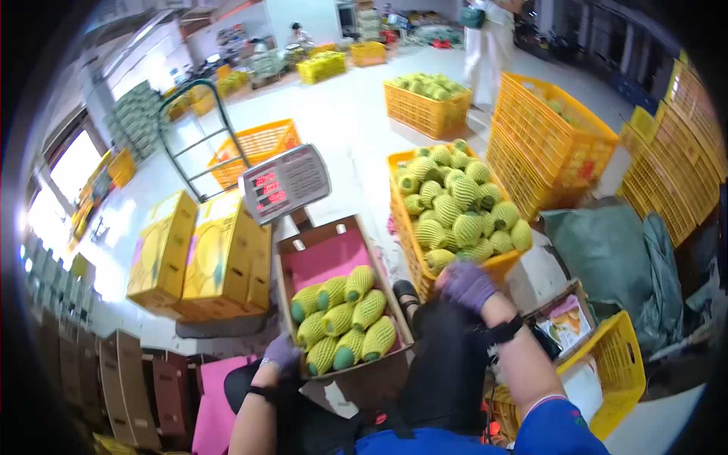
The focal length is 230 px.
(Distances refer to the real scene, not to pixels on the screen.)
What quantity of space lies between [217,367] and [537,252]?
1447mm

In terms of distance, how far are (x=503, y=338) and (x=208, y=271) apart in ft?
2.623

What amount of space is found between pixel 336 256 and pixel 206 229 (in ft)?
1.689

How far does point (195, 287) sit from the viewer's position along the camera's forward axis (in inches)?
22.41

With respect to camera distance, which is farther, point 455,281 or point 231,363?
point 231,363

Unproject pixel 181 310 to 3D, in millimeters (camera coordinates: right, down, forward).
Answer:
(-762, 283, 624)

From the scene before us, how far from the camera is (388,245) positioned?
1.061m

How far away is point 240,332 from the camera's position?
79.4cm

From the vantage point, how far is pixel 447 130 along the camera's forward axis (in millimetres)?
1455

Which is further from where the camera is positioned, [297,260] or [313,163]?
[297,260]

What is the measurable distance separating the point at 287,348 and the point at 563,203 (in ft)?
4.165

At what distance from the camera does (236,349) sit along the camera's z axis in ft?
2.845

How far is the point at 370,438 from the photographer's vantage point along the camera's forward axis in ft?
1.056

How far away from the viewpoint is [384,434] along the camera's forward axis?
32.9 centimetres

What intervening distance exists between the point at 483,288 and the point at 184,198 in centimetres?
102.4

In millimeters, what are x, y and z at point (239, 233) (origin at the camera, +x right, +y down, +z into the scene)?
(-481, -12, 702)

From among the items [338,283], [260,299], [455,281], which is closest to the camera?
[455,281]

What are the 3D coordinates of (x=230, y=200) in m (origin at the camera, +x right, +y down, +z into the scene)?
(-0.583, -0.142, 0.771)

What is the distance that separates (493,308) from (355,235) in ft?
1.608

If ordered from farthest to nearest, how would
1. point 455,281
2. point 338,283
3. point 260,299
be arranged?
point 260,299 > point 338,283 > point 455,281

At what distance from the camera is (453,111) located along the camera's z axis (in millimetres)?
1378

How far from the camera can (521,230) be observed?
0.632 meters

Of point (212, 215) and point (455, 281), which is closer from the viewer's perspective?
point (455, 281)
